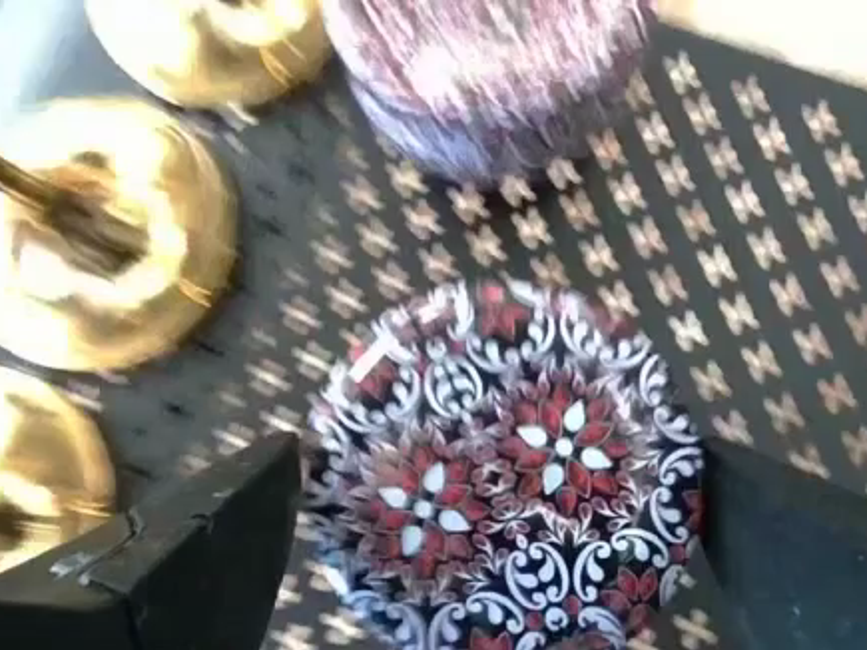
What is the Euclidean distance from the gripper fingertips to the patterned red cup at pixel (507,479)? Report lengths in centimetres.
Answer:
Estimated at 1.3 centimetres.
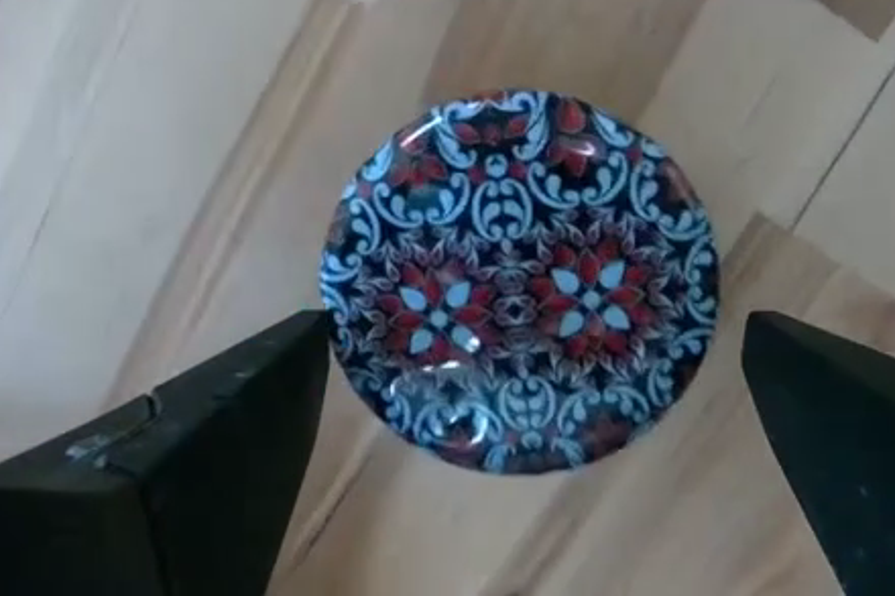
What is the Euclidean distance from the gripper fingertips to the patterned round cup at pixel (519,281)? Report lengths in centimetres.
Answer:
Estimated at 1.3 centimetres.
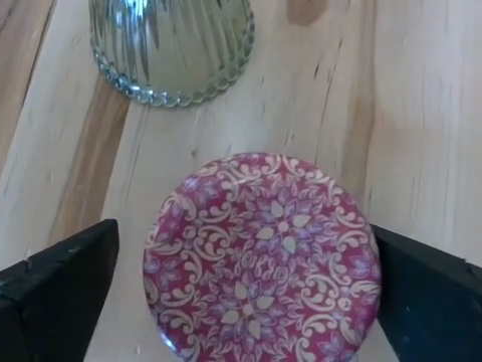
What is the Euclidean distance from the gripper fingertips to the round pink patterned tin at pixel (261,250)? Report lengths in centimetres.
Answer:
Estimated at 2.5 centimetres.
